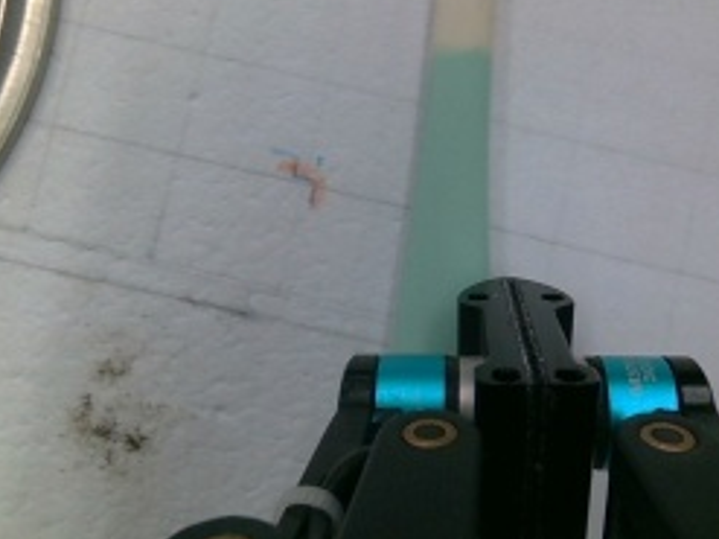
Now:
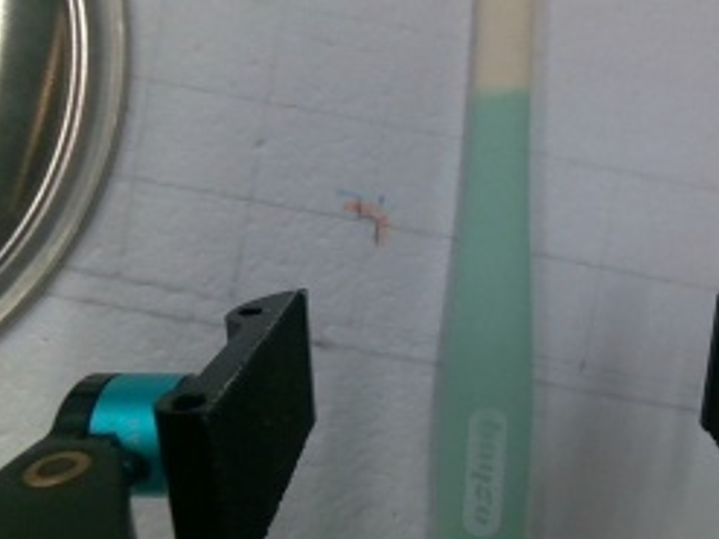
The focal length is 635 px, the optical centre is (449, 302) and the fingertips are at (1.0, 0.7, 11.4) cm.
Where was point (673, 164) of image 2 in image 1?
[635, 137]
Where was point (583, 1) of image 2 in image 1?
out of view
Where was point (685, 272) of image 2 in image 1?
[645, 252]
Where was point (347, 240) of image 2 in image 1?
[281, 202]
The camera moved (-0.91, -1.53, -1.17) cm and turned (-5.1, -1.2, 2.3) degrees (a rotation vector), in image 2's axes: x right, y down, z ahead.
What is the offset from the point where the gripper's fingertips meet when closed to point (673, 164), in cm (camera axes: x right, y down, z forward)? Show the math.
In image 1: (635, 137)
Lens distortion: small
Corrected for the turn = (635, 137) rotated by (5.1, 1.2, -2.3) degrees = (647, 66)
Disparity in y = 66 − 164 = -98 px
Pixels from centre = 66 − 302 = -236 px
Depth = (focal length × move down − pixels from centre × move ahead) ÷ disparity = (635 × (-1.53) − (-236) × (-1.17)) ÷ (-98) = (-971.55 − 276.12) ÷ (-98) = -1247.67 ÷ (-98) = 12.7 cm
Right of the camera = (x − centre x) × depth ÷ focal length = (673 − 449) × 12.7 ÷ 635 = 4.5 cm
Down from the camera = (y − centre y) × depth ÷ focal length = (164 − 302) × 12.7 ÷ 635 = -2.8 cm
From the fingertips = (right, down, depth) − fingertips = (4.5, -2.8, 12.7) − (1.0, 0.7, 11.4) = (3.5, -3.5, 1.3) cm
If I closed now, would that point be between the fingertips? no
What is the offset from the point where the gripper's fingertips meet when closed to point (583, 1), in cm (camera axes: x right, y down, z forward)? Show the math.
In image 1: out of view, so can't triangulate
Depth by eye ≈ 12.5 cm
Right of the camera = (x − centre x) × depth ÷ focal length = (583 − 449) × 12.5 ÷ 635 = 2.6 cm
Down from the camera = (y − centre y) × depth ÷ focal length = (1 − 302) × 12.5 ÷ 635 = -5.9 cm
From the fingertips = (right, down, depth) − fingertips = (2.6, -5.9, 12.5) − (1.0, 0.7, 11.4) = (1.6, -6.6, 1.1) cm
If I closed now, would that point be between the fingertips? no
